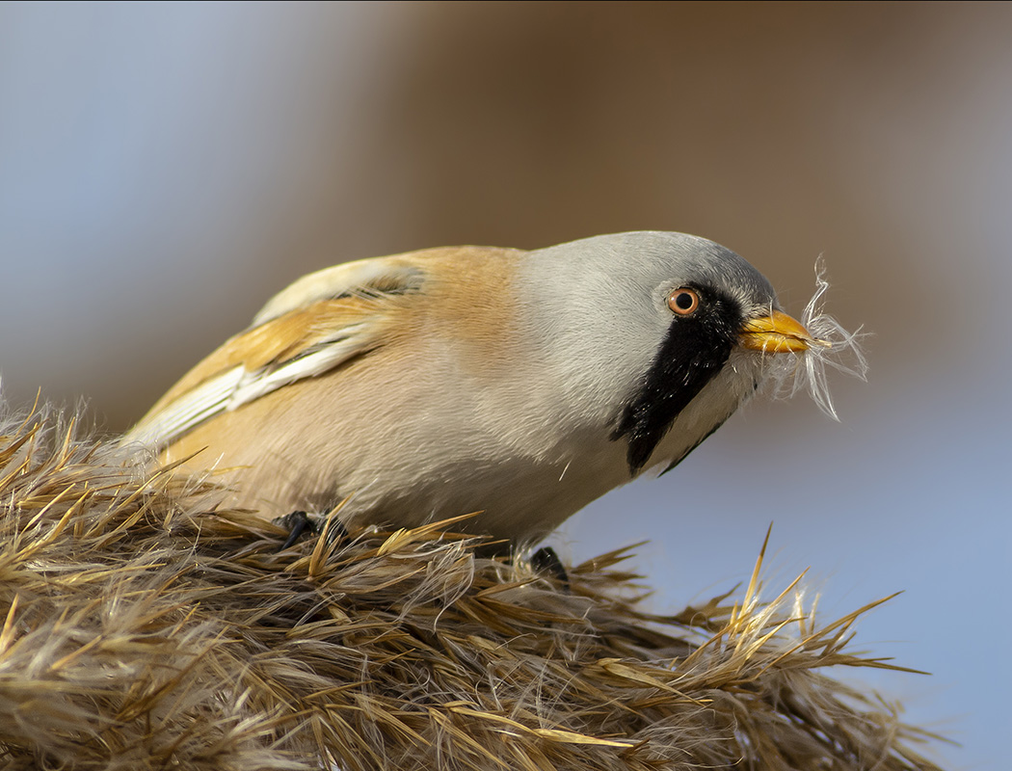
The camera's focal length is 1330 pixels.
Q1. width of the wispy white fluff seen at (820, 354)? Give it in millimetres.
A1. 13 mm

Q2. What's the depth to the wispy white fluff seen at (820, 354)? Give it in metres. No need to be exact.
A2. 0.18 m

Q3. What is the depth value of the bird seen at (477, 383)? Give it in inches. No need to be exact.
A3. 7 in

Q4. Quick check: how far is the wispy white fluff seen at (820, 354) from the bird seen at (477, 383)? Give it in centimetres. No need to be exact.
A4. 5 cm

